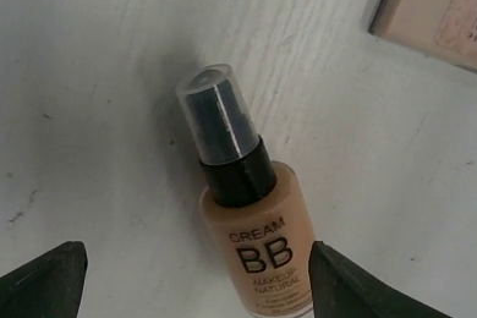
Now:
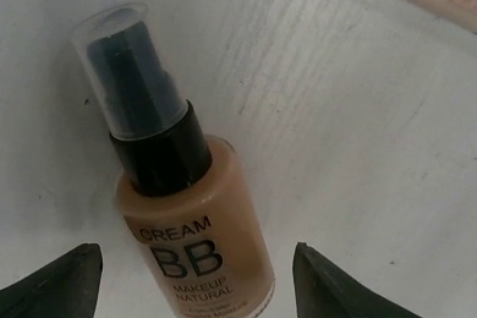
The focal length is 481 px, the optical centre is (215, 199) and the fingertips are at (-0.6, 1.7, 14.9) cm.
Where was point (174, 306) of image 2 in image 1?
[251, 300]
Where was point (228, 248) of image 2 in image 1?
[295, 245]
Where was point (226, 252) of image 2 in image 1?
[294, 247]
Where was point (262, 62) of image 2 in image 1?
[301, 101]
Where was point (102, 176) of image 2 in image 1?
[180, 202]
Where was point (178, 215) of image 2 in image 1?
[257, 219]
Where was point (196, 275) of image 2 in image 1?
[273, 268]
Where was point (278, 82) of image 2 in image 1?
[313, 116]
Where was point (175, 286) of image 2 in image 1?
[255, 280]
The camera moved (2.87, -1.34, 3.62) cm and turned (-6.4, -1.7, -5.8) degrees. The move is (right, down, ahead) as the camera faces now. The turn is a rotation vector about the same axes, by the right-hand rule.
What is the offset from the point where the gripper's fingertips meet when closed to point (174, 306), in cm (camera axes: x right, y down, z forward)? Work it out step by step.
Match in image 1: (251, 300)
Lens distortion: small
Corrected for the turn = (251, 300) rotated by (6.4, 1.7, 5.8) degrees = (257, 249)
Shift in x = 257 - 174 = 83 px
Pixels from centre = 257 - 215 = 42 px
Depth = (focal length · move right - pixels from centre · move ahead) / shift = (481 · 2.87 - 42 · 3.62) / 83 = (1380.47 - 152.04) / 83 = 1228.43 / 83 = 14.8 cm
Right of the camera = (x - centre x) · depth / focal length = (174 - 215) · 14.8 / 481 = -1.3 cm
Down from the camera = (y - centre y) · depth / focal length = (306 - 199) · 14.8 / 481 = 3.3 cm
Offset = (right, down, depth) - fingertips = (-1.3, 3.3, 14.8) - (-0.6, 1.7, 14.9) = (-0.7, 1.6, -0.1) cm
Is that point where the fingertips would close? yes
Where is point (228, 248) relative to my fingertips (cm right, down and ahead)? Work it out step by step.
Match in image 1: (295, 245)
Lens distortion: small
Corrected for the turn = (295, 245) rotated by (6.4, 1.7, 5.8) degrees = (307, 200)
Shift in x = 307 - 228 = 79 px
Pixels from centre = 307 - 215 = 92 px
Depth = (focal length · move right - pixels from centre · move ahead) / shift = (481 · 2.87 - 92 · 3.62) / 79 = (1380.47 - 333.04) / 79 = 1047.43 / 79 = 13.3 cm
Right of the camera = (x - centre x) · depth / focal length = (228 - 215) · 13.3 / 481 = 0.4 cm
Down from the camera = (y - centre y) · depth / focal length = (248 - 199) · 13.3 / 481 = 1.4 cm
Offset = (right, down, depth) - fingertips = (0.4, 1.4, 13.3) - (-0.6, 1.7, 14.9) = (1.0, -0.3, -1.6) cm
Is that point where the fingertips would close? maybe
